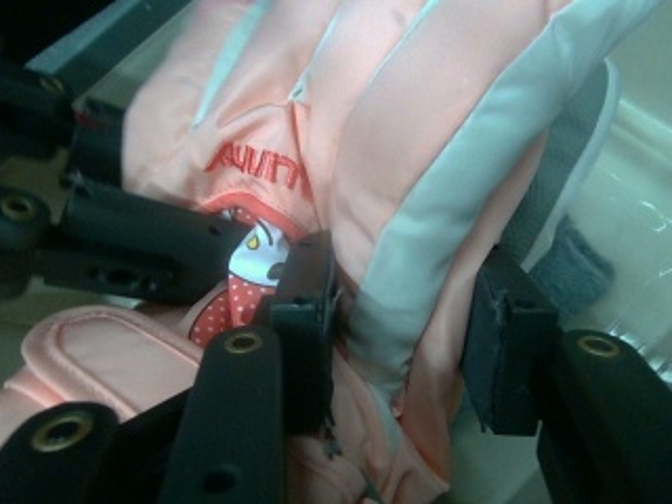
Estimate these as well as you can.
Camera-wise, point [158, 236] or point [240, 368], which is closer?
Point [240, 368].

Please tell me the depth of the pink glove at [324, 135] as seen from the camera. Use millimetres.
90 millimeters.

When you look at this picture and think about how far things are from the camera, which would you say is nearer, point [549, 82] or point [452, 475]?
Point [549, 82].

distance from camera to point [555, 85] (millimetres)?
69 millimeters.

